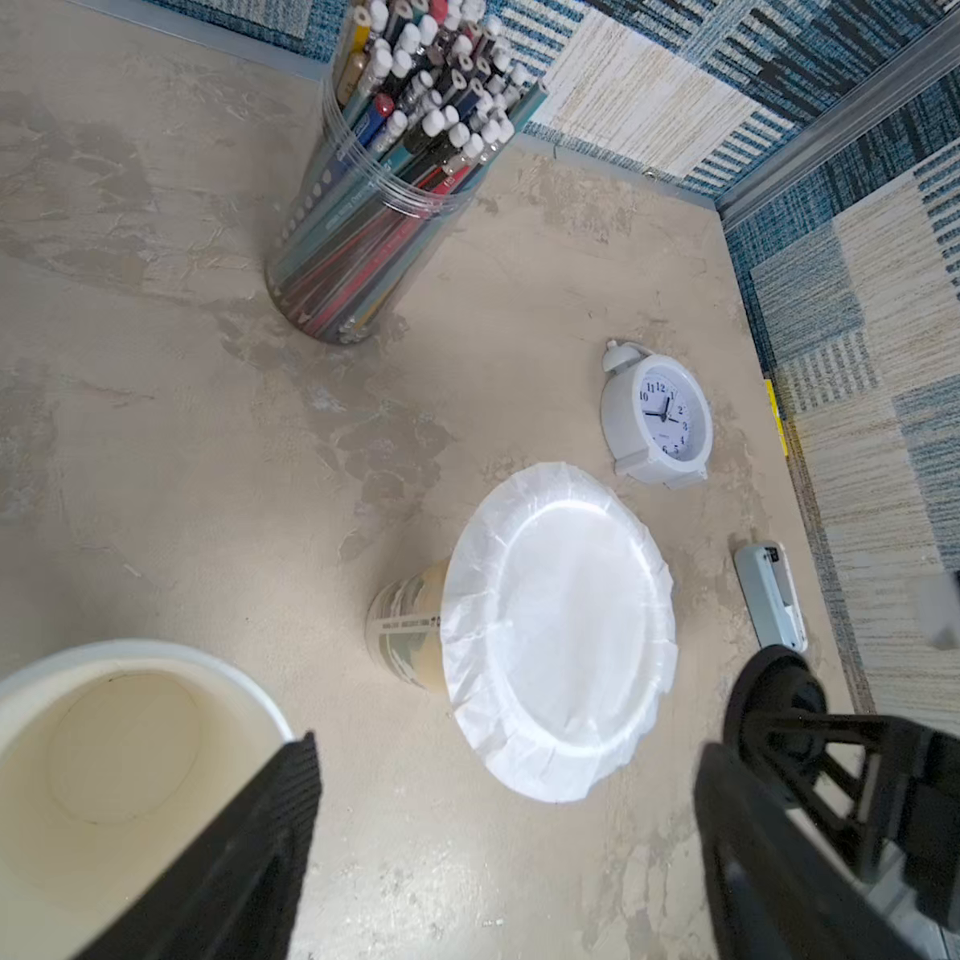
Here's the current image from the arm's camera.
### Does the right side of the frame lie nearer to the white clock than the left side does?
yes

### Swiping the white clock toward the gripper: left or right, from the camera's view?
left

